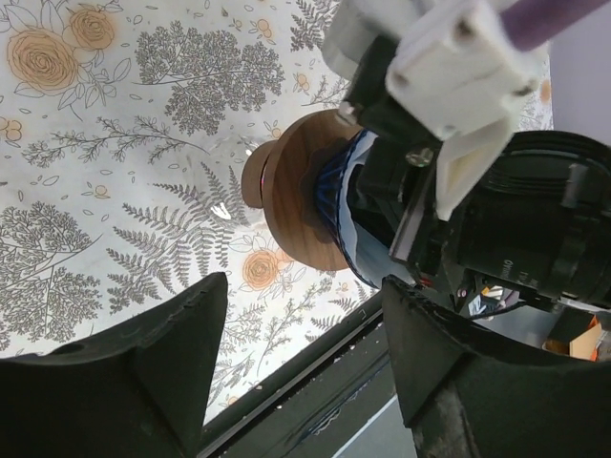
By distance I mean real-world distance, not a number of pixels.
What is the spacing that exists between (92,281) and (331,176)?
218mm

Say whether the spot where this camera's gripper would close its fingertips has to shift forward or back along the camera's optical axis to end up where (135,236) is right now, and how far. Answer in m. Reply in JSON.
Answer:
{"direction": "forward", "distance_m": 0.152}

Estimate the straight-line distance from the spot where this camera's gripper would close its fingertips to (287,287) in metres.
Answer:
0.250

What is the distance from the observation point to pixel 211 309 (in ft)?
0.401

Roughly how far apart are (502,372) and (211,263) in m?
0.310

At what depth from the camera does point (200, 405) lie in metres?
0.110

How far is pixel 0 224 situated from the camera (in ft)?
0.823

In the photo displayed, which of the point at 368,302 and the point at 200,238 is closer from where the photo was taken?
the point at 200,238

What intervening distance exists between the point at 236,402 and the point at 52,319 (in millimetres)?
193

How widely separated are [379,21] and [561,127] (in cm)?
78.6

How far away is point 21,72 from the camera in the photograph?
0.805 ft

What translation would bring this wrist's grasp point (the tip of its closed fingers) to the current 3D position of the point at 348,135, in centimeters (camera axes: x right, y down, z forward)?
(2.7, -7.7, 7.3)

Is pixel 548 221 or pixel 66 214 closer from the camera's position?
pixel 548 221

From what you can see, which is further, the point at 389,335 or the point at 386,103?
the point at 389,335

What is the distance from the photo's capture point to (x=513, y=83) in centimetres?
7.2

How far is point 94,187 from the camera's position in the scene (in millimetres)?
279

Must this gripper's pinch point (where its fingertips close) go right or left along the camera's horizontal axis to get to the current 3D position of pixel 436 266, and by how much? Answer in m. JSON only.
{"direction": "right", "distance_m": 0.047}

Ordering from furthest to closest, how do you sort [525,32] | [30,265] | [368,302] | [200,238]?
[368,302]
[200,238]
[30,265]
[525,32]

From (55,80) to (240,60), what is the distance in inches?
5.69

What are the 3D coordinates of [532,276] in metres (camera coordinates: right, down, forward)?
(0.082, 0.016, 0.135)

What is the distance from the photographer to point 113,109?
27.9 centimetres

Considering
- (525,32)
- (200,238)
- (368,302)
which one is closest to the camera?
(525,32)

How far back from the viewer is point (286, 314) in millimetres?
400

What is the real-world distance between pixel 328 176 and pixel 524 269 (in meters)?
0.098

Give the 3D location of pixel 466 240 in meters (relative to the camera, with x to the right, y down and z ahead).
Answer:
(0.062, 0.003, 0.144)

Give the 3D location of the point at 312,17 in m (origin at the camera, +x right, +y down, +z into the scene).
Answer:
(0.006, -0.212, 0.365)

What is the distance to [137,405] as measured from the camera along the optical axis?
0.070m
